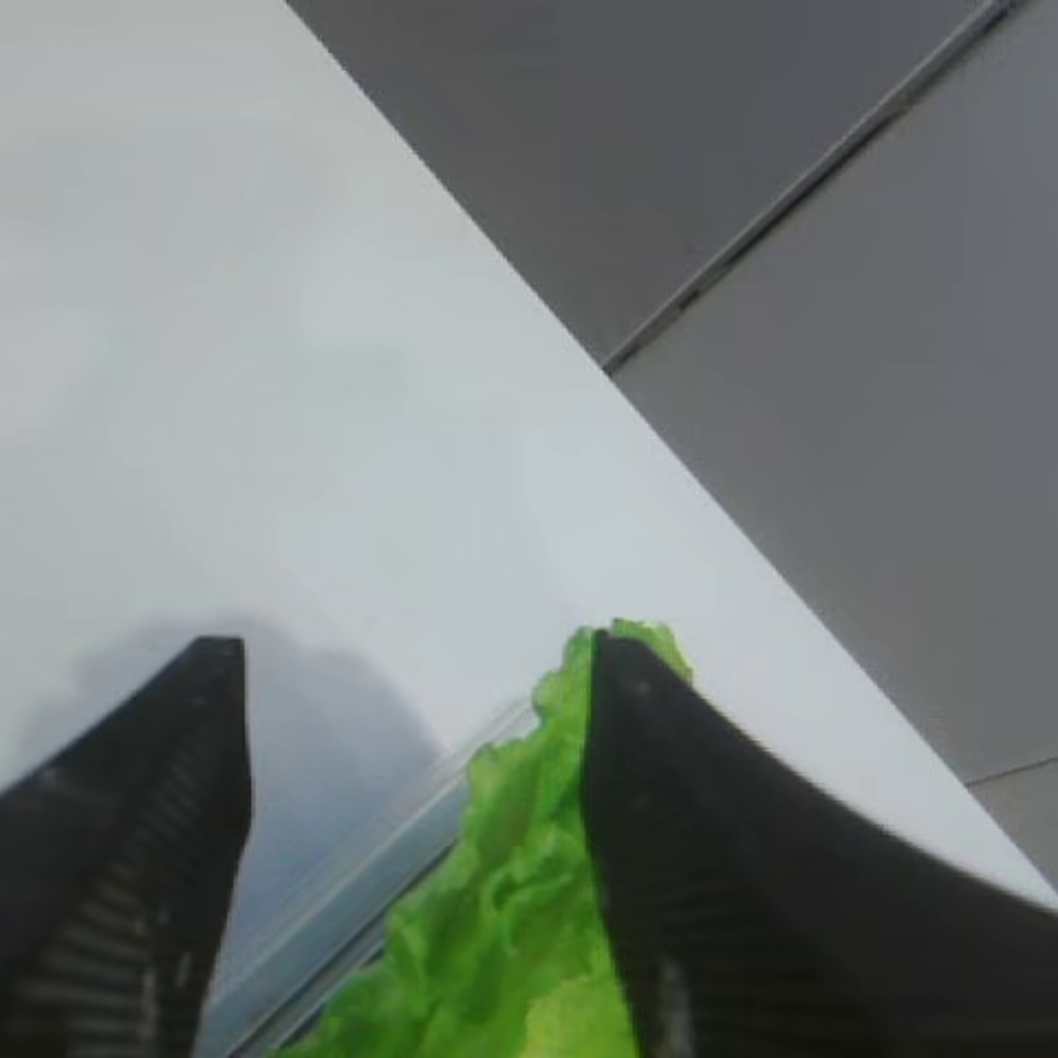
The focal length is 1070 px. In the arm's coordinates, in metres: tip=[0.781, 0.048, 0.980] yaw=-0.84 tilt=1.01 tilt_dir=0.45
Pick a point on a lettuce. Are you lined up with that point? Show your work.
Lettuce: at (494, 968)
Spot straight below the gripper: (146, 936)
Gap right in the image ≈ 0.029 m
Gap up in the image ≈ -0.019 m
Image right, in the arm's axes = (cos(yaw), sin(yaw)) = (cos(-0.84), sin(-0.84)) = (0.667, -0.745)
Image up, in the arm's axes = (-sin(yaw), cos(yaw)) = (0.745, 0.667)
Move = gap right · image right + gap up · image up = 0.029 · (0.667, -0.745) + (-0.019) · (0.745, 0.667) = (0.005, -0.034) m
Target = tip + move = (0.781, 0.048) + (0.005, -0.034) = (0.786, 0.014) m
Distance to move = √(0.005² + (-0.034)²) = 0.034 m
Lined up (within 0.02 m)? 0.034 ≥ 0.02, so no
